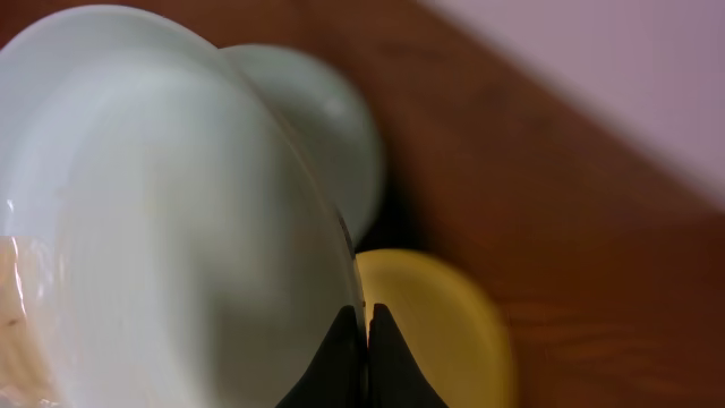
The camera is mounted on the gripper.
- distance camera the spot at pixel (327, 281)
Options: 0.116 m | 0.171 m | 0.079 m
- 0.116 m
- Is the spot at pixel (606, 146) more distant from the camera than 1.4 m?
Options: Yes | No
- No
- What distance separates the spot at pixel (606, 146) from the spot at pixel (501, 79)?
Options: 0.399 m | 0.772 m | 1.491 m | 0.207 m
- 0.207 m
- Range to the spot at pixel (329, 184)?
Options: 0.339 m | 0.623 m | 1.143 m | 0.185 m
- 0.339 m
- Is the spot at pixel (135, 126) further back in the scene than the spot at pixel (501, 79)?
Options: No | Yes
- No
- Is the spot at pixel (108, 268) or the spot at pixel (493, 263) the nearer one?
Options: the spot at pixel (493, 263) | the spot at pixel (108, 268)
- the spot at pixel (108, 268)
